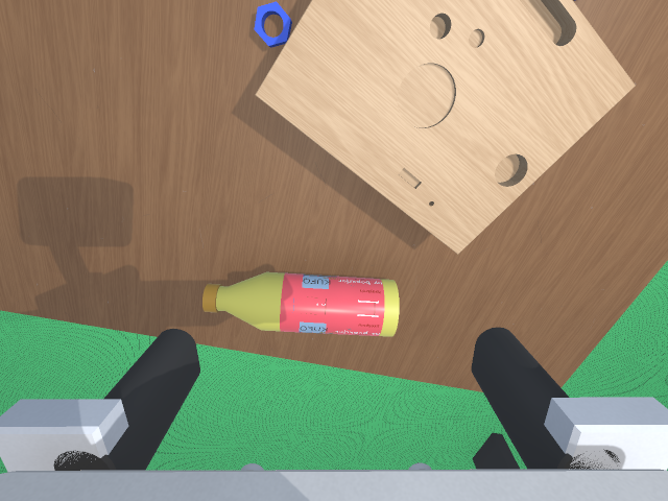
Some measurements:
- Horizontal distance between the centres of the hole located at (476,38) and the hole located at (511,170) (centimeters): 10.0
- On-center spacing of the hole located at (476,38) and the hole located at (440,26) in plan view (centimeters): 2.6
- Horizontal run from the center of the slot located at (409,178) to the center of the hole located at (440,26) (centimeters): 10.2
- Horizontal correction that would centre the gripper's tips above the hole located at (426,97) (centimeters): 10.7
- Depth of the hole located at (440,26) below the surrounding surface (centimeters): 1.2
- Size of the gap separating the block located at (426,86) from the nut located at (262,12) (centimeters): 0.7
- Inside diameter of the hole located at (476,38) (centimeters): 1.1
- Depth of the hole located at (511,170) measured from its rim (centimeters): 1.3
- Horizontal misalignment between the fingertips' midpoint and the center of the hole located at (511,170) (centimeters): 14.9
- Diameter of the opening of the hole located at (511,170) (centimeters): 2.6
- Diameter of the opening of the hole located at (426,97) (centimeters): 4.2
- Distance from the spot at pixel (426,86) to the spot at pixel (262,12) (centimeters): 13.7
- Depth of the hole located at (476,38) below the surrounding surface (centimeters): 0.4
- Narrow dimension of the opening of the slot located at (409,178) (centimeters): 0.7
